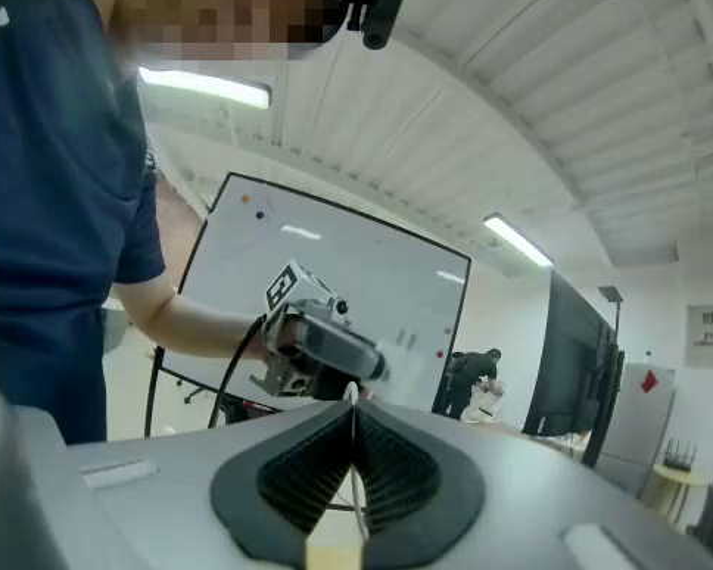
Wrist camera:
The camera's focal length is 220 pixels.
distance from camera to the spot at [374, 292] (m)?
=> 0.91 m
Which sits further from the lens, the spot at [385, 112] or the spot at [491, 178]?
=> The spot at [491, 178]
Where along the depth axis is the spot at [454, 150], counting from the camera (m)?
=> 1.83 m
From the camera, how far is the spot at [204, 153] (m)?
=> 2.68 m
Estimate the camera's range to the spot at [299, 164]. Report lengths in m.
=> 2.60 m
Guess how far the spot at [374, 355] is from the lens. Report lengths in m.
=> 0.17 m
